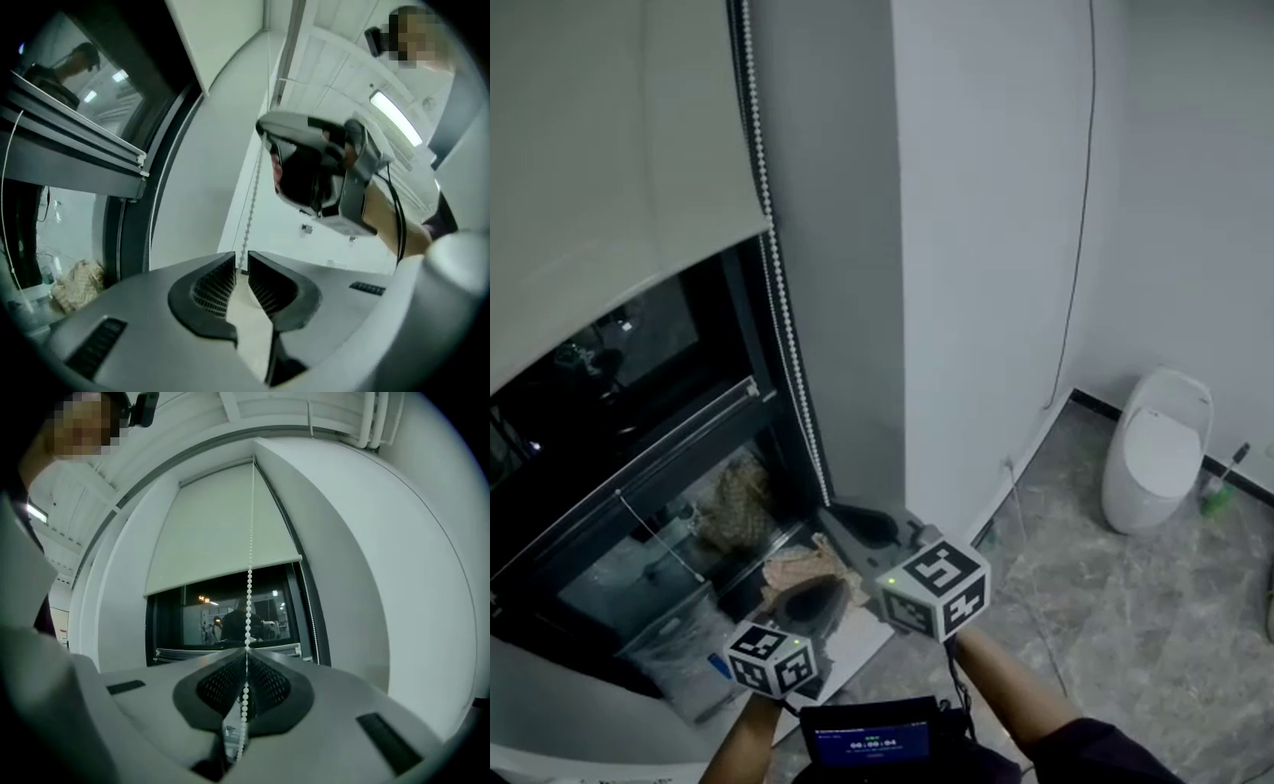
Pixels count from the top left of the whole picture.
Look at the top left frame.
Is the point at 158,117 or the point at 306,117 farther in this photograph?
the point at 158,117

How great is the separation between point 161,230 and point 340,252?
273.7 cm

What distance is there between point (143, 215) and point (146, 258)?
0.523 ft

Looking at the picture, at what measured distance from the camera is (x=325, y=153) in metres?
0.115

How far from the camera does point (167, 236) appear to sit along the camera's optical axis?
320mm

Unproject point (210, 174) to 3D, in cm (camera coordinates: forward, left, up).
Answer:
(33.4, 10.3, 6.5)

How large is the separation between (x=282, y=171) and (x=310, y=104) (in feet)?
6.960

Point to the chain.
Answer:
[250,219]

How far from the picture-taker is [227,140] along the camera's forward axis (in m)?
0.342

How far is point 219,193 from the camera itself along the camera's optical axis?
1.069ft

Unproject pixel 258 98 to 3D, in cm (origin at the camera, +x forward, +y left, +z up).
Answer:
(35.1, -5.1, 36.2)

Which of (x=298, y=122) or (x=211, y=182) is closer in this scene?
(x=298, y=122)

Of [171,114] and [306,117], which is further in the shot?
[171,114]

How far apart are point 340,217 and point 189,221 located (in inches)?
13.72

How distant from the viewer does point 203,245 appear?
0.311 metres

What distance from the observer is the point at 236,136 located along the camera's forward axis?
1.119 feet

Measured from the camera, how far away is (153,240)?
32.0 centimetres

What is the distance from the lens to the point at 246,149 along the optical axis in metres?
0.334
